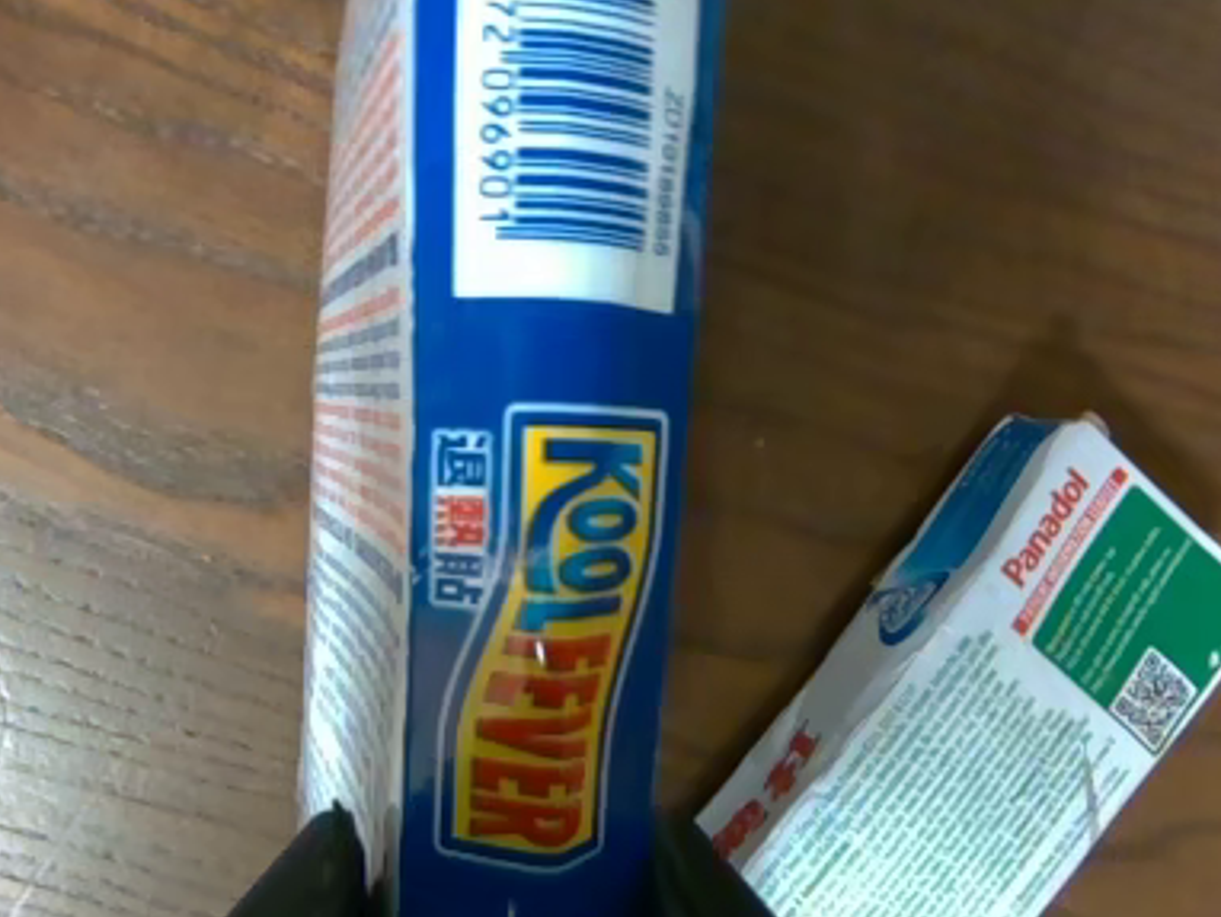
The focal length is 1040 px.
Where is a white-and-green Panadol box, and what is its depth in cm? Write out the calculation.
Pixel: (989, 736)
Opposite edges: (854, 624), (1111, 820)
Size in pixels = √((1111 - 854)² + (820 - 624)²) = 323 px
Actual size ≈ 5.2 cm
Depth = focal length × actual size / size in pixels = 1040 × 5.2 / 323 = 16.7 cm
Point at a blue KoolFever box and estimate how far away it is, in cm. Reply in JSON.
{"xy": [509, 420], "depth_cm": 7.5}
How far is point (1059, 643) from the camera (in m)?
0.169
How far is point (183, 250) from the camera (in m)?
0.169
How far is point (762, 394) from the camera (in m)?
0.187
